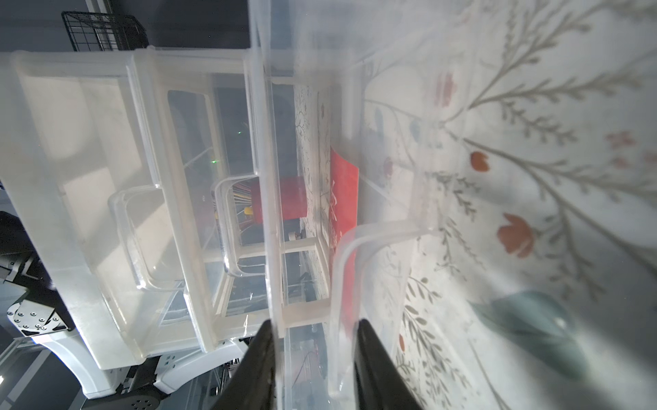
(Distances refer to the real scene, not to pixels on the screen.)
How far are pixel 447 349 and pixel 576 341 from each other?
0.06m

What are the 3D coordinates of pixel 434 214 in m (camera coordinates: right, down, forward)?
(0.051, 0.005, 0.101)

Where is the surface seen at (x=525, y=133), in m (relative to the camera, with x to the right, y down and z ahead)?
(0.056, -0.017, 0.063)

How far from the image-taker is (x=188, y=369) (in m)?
0.45

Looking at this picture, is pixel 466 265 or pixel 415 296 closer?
pixel 466 265

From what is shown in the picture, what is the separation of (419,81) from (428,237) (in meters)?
0.07

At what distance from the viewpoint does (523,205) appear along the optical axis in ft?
0.21

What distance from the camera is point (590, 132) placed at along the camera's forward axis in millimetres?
50

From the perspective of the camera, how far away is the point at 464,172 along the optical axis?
0.08 meters

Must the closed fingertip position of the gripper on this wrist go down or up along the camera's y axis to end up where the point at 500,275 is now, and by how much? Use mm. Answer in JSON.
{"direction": "up", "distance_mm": 28}

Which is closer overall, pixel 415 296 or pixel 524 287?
pixel 524 287

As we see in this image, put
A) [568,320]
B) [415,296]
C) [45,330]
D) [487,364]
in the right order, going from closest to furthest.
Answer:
1. [568,320]
2. [487,364]
3. [415,296]
4. [45,330]

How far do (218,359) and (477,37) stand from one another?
56.5cm

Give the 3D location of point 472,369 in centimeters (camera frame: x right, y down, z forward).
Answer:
(6.0, 6.1, 8.9)

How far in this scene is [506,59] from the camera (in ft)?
0.21

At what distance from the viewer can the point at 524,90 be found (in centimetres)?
6.2

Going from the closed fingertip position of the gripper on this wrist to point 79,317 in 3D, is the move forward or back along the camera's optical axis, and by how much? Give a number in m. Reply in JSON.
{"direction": "forward", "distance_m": 0.038}

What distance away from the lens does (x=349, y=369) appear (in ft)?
0.23

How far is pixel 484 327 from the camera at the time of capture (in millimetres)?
82

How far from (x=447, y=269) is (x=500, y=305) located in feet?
0.08

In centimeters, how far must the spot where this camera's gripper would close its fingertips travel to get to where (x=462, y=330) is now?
5.7

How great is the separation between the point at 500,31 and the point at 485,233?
5.7cm

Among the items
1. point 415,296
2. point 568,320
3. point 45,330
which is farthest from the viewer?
point 45,330

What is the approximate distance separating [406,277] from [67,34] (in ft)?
2.34

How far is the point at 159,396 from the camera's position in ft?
1.49

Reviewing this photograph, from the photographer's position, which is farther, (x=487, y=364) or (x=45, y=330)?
(x=45, y=330)

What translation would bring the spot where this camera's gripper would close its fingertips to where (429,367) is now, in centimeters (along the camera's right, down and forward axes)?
(5.6, 2.8, 2.1)
